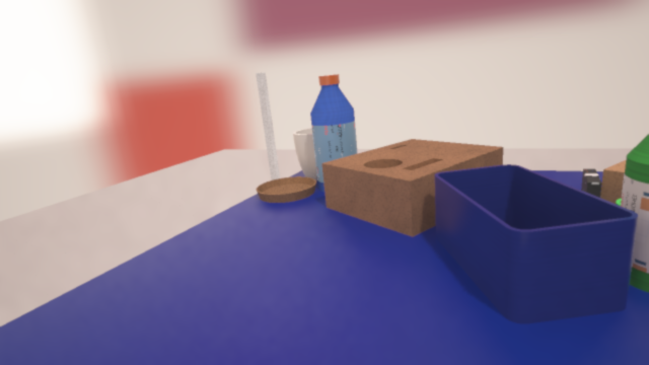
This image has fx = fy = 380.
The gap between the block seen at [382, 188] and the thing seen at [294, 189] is 5.5 centimeters.
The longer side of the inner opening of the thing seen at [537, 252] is 14.7 centimeters.
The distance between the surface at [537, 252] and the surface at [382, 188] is 19.5 centimeters.
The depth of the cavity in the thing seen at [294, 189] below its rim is 1.0 centimeters.
